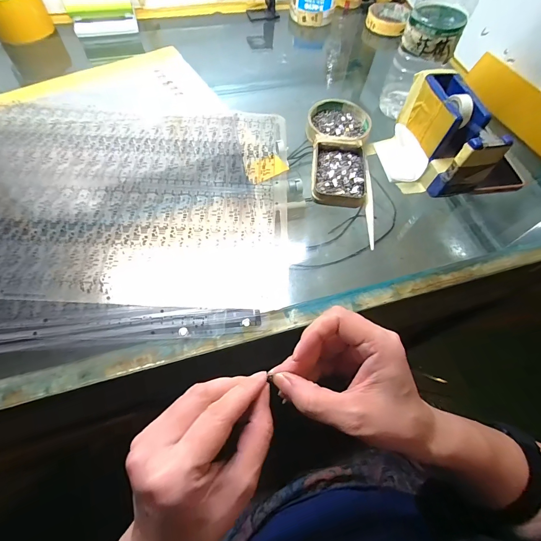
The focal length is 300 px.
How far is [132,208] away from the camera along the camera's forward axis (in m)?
0.325

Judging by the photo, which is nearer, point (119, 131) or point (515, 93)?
point (119, 131)

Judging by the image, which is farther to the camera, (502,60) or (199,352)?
(502,60)

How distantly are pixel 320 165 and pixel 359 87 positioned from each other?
2.005ft

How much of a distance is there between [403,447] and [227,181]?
0.995 feet

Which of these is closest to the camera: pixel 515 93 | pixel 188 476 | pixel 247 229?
pixel 188 476

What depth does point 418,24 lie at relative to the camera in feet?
1.122

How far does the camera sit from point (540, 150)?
1.354 feet

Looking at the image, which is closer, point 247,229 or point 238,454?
point 238,454

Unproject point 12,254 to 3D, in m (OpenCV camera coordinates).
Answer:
(-0.252, -0.016, 0.290)

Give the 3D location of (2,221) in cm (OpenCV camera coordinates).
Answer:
(-27.7, -5.1, 30.7)

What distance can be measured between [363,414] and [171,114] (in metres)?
0.421

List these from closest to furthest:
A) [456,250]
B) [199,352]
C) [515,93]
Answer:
[199,352] → [515,93] → [456,250]

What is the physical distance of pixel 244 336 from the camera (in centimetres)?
27.3

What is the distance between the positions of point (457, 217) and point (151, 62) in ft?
1.951

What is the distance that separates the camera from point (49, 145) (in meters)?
0.364

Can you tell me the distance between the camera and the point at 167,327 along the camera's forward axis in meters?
0.267

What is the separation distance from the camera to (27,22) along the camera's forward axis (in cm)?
47.5

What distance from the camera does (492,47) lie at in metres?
0.468

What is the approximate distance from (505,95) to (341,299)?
1.395 feet

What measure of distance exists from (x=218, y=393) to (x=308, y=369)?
0.065 meters

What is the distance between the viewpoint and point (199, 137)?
385mm

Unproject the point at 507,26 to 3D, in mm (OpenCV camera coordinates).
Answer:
(351, -361, 440)
